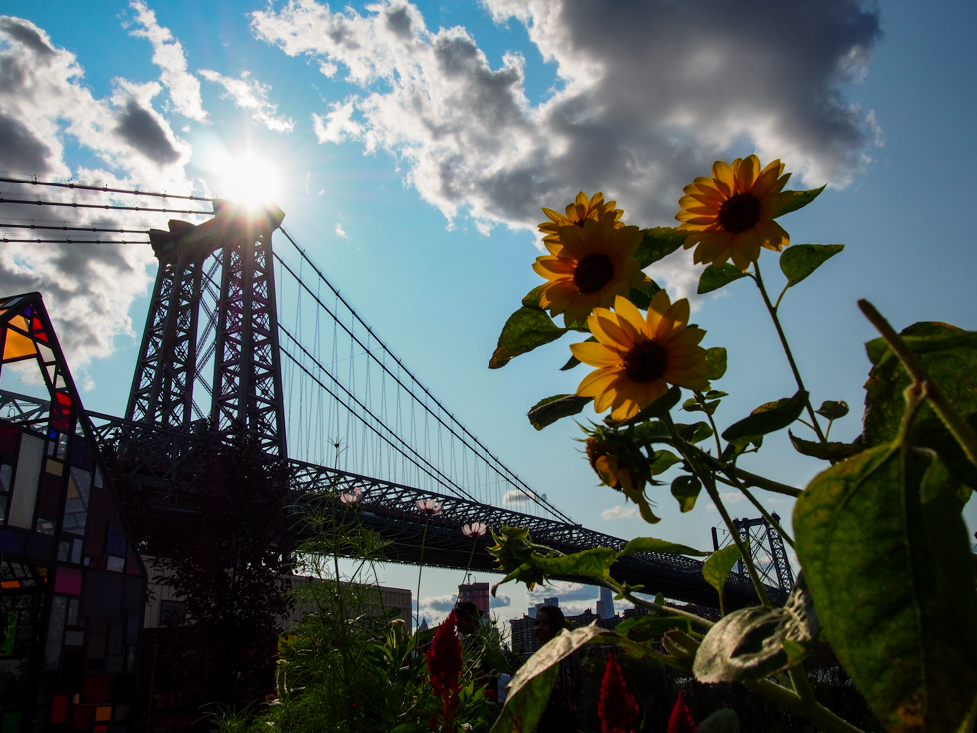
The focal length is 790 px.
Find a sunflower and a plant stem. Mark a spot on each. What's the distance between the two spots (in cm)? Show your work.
Sunflower: at (640, 355), depth ~ 71.4 cm
Plant stem: at (721, 509), depth ~ 68.1 cm
Gap in the image plane ~ 14.8 cm
Depth gap = 71.4 - 68.1 = 3.3 cm
Total distance = sqrt(gap in the image plane**2 + depth gap**2) = sqrt(14.8**2 + 3.3**2) = 15.2 cm
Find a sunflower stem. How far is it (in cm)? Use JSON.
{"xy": [789, 353], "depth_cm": 73.4}
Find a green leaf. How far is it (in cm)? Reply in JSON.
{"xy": [758, 640], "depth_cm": 54.3}
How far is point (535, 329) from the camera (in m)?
0.887
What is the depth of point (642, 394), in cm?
69.9
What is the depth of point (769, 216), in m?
0.826
